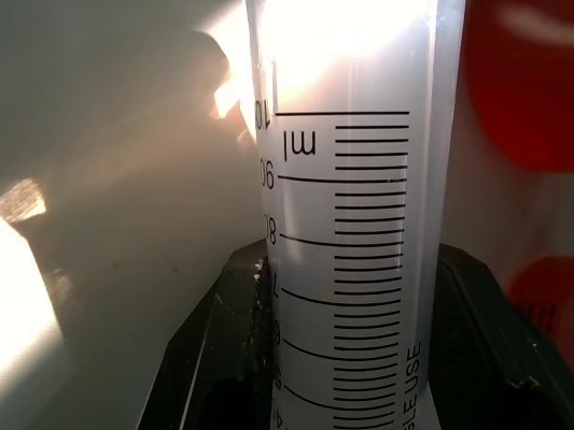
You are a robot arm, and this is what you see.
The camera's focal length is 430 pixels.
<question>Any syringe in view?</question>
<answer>yes</answer>
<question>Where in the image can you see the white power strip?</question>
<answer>can't see any white power strip</answer>
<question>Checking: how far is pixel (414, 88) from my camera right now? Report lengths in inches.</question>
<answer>2.6 in</answer>
